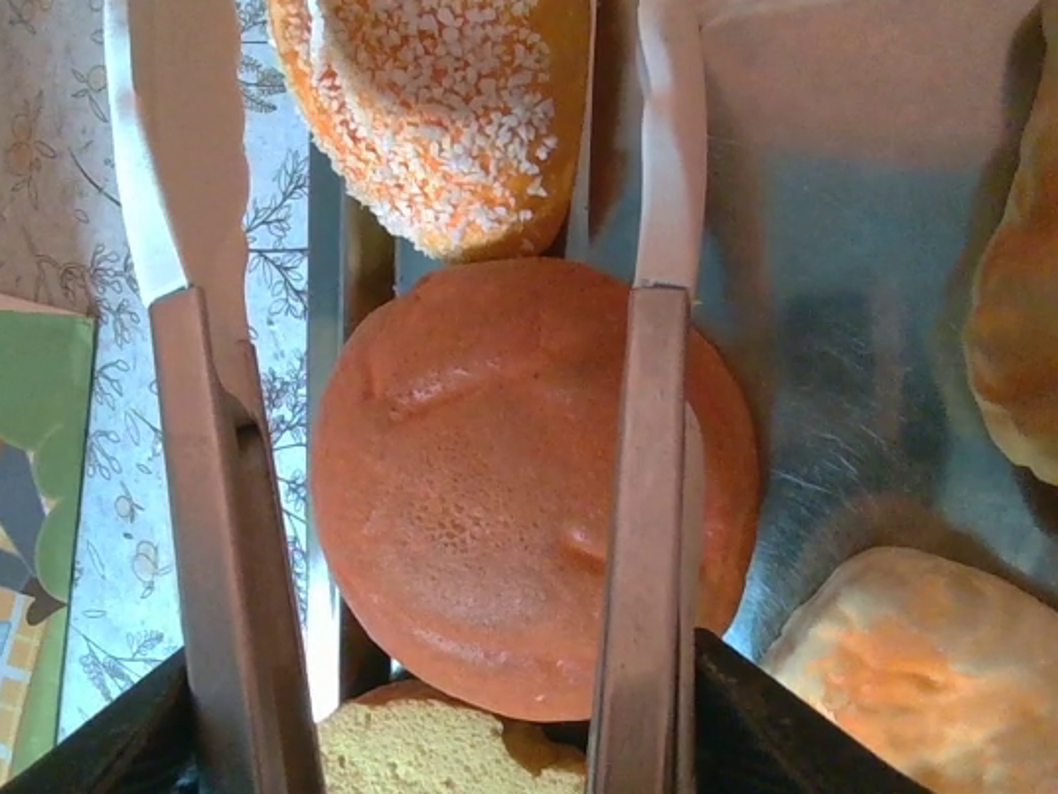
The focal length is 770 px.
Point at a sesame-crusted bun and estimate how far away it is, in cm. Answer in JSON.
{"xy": [431, 70], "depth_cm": 13.6}
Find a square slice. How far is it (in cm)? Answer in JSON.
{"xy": [451, 793], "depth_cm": 16.6}
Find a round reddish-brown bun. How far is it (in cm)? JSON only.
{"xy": [529, 482], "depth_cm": 13.1}
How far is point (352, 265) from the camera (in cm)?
19.1
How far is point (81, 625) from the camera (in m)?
0.257
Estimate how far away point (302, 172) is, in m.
0.206
